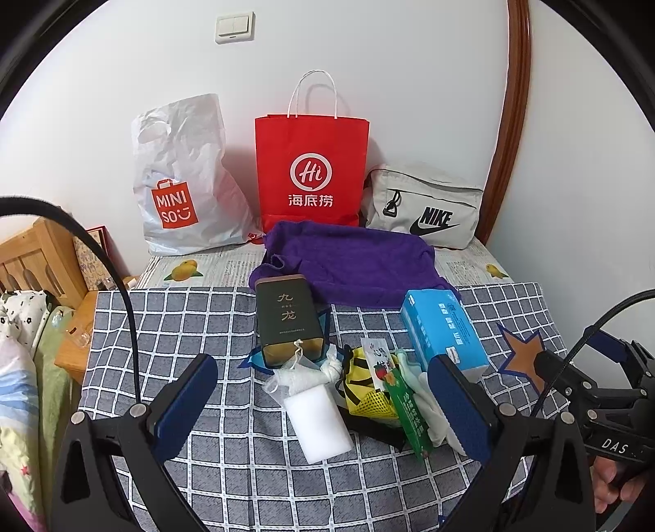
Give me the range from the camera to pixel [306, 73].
Approximately 42.8 cm.
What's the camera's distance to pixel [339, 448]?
Pixel [339, 448] sits about 21.4 cm away.
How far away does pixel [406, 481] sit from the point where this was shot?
I'd estimate 21.5 cm.
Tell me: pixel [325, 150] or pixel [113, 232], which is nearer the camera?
Pixel [325, 150] is closer to the camera.
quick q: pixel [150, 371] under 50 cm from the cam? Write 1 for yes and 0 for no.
1
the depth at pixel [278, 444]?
I'd say 24.6 cm.
